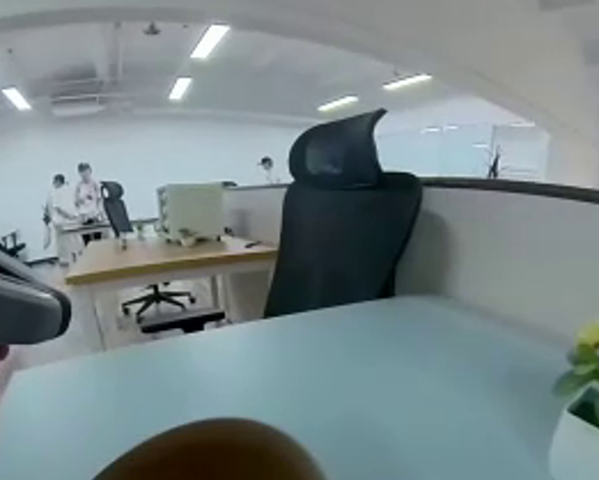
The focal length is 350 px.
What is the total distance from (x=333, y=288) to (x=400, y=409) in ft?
1.667

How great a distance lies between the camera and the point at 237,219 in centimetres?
189.9

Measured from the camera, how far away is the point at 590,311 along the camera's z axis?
17.51 inches

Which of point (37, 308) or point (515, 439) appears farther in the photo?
point (515, 439)

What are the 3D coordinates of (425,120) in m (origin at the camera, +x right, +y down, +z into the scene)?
(1.864, -1.903, 5.317)

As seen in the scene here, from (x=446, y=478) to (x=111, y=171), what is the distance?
19.234 ft

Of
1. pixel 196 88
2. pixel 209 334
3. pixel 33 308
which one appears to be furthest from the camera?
pixel 196 88

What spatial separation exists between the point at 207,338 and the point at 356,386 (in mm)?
247

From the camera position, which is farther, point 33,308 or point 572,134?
point 572,134

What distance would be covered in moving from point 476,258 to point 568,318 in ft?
0.717

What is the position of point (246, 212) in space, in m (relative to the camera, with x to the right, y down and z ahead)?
(-0.259, -0.139, 1.777)

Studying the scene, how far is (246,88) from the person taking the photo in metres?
5.582

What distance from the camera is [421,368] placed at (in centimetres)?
38.7

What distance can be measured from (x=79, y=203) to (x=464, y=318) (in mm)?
5027

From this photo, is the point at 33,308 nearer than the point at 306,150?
Yes

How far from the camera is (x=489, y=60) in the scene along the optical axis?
11.446ft

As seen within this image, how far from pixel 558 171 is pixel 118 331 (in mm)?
5636

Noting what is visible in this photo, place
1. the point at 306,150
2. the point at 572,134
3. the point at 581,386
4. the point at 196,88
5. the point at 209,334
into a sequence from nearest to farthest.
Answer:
the point at 581,386 < the point at 209,334 < the point at 306,150 < the point at 572,134 < the point at 196,88

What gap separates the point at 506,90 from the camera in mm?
3733

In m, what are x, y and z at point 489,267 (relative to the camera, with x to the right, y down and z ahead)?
(0.369, 0.036, 0.628)

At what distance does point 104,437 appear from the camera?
268 millimetres

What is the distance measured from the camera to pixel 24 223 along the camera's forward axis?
4817mm

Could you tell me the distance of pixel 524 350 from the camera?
0.433 meters
